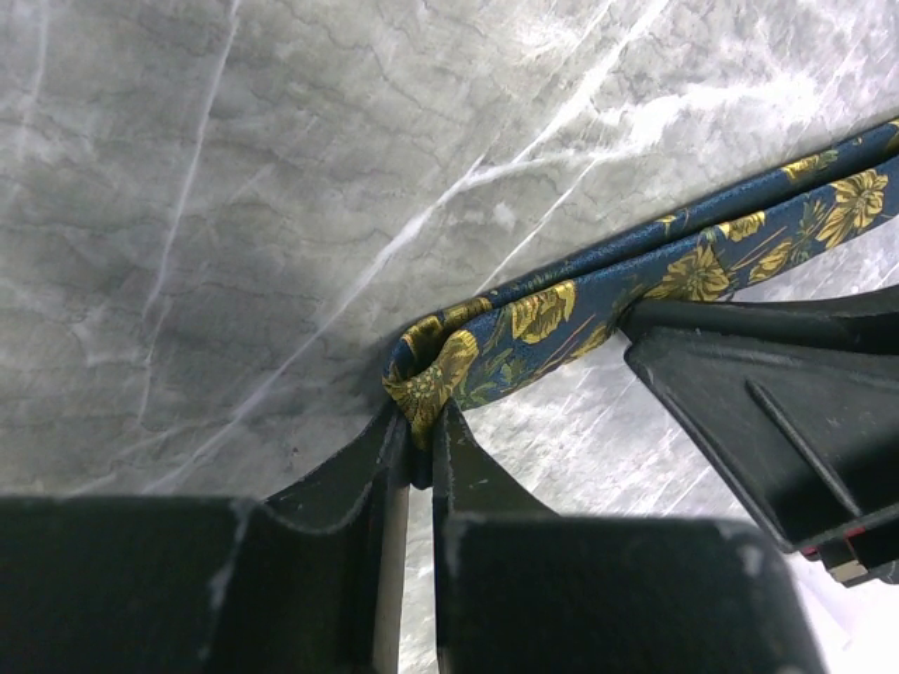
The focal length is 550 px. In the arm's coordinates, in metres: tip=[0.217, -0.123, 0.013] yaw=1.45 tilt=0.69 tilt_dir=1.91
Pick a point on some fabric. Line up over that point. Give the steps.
Fabric: at (479, 350)
Going straight down, the gripper lands at: (412, 393)
Gap right in the image ≈ 0.014 m
Gap up in the image ≈ 0.014 m
Image right, in the arm's axes = (cos(yaw), sin(yaw)) = (cos(1.45), sin(1.45)) = (0.121, 0.993)
Image up, in the arm's axes = (-sin(yaw), cos(yaw)) = (-0.993, 0.121)
Move = gap right × image right + gap up × image up = 0.014 × (0.121, 0.993) + 0.014 × (-0.993, 0.121) = (-0.012, 0.016) m
Target = tip + move = (0.217, -0.123) + (-0.012, 0.016) = (0.205, -0.107) m
Length of the move = √((-0.012)² + 0.016²) = 0.02000 m
Lined up before the move (within 0.02 m)? 0.02000 ≥ 0.02, so no
